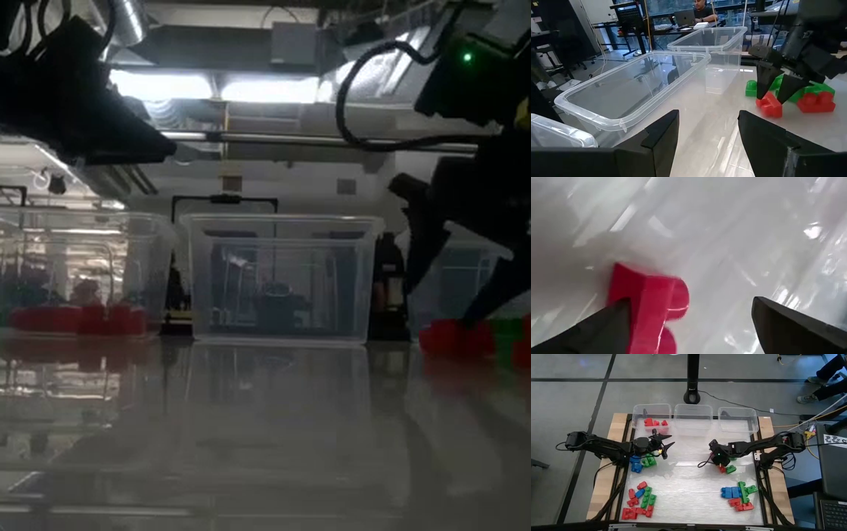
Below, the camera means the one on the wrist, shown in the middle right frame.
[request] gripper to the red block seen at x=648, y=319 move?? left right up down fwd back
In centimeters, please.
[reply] 2.0 centimetres to the left; 0.4 centimetres down; 0.2 centimetres back
